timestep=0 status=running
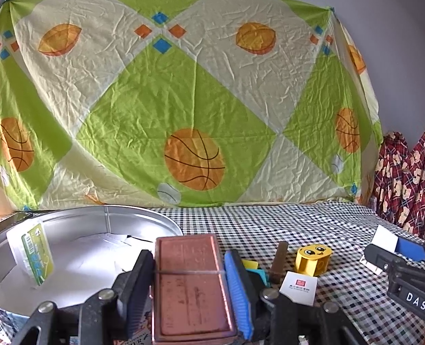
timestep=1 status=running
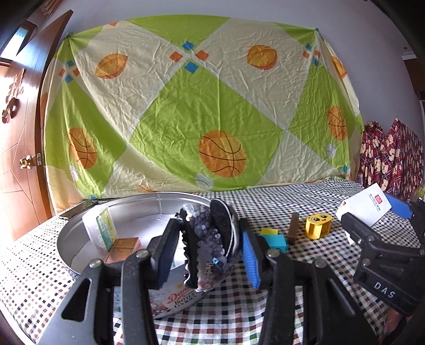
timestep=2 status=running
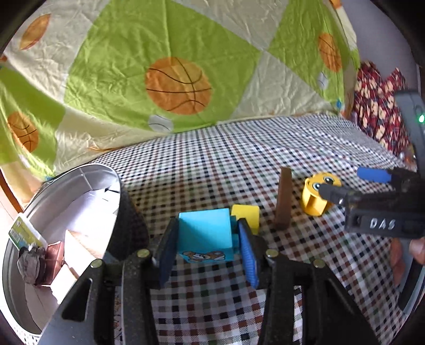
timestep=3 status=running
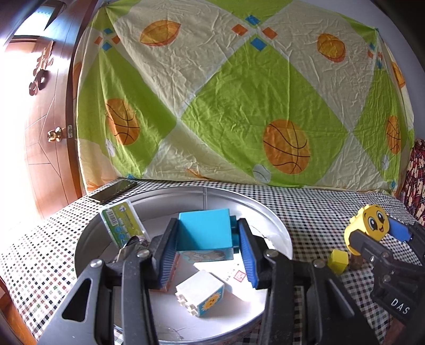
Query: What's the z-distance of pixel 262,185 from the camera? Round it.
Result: 19 in, roughly.
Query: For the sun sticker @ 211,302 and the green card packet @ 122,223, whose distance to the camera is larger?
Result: The green card packet is further.
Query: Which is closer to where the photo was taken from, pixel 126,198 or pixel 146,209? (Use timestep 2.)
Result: Pixel 126,198 is the nearer one.
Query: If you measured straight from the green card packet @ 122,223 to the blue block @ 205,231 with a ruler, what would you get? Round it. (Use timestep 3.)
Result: Roughly 6 in in a straight line.
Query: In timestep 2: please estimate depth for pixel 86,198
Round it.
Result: Somewhere near 9 in.
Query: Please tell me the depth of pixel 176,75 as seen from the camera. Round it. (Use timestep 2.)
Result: 12 in from the camera.
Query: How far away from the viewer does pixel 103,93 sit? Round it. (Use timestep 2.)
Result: 11 in, roughly.
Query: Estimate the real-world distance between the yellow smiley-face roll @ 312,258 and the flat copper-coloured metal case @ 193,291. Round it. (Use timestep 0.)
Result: That's roughly 8 in.
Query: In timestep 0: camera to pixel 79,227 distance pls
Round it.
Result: Roughly 12 in from the viewpoint.
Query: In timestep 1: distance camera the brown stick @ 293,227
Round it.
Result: Roughly 10 in.
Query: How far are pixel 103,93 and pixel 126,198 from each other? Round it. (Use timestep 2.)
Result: 13 in or so.
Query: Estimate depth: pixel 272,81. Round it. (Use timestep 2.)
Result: Somewhere near 14 in.
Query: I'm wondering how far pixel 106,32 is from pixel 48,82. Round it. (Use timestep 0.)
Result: Straight line: 8 in.
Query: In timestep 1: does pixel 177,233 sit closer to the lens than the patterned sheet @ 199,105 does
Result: Yep.
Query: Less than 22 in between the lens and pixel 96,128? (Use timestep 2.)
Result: Yep.
